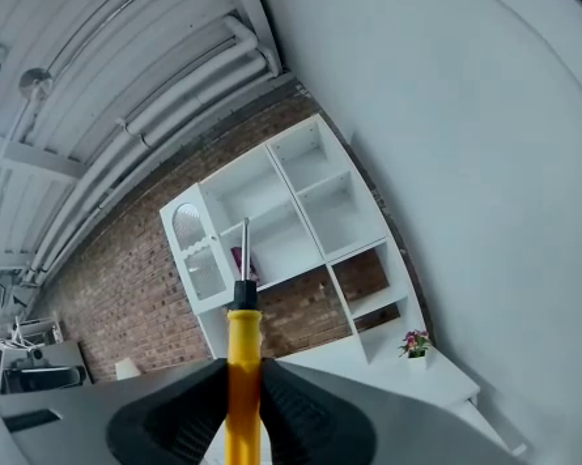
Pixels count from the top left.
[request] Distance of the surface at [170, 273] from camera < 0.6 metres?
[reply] no
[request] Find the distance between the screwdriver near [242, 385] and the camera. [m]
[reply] 0.08
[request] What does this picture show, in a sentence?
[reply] It shows a robot-style gripper holding a yellow screwdriver in front of white shelves and a brick wall.
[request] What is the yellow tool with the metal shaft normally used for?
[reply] It is normally used to turn screws.
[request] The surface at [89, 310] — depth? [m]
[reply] 1.37
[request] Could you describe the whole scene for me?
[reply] A gripper with dark fingers holds a yellow tool with a thin metal shaft upright in a tilted view of a room. Behind it is a white shelving unit against a brick wall, with a small potted plant with pink flowers on a white surface. White pipes run along the ceiling, and a plain pale wall fills the right side.
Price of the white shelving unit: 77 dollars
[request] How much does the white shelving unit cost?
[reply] 77 dollars
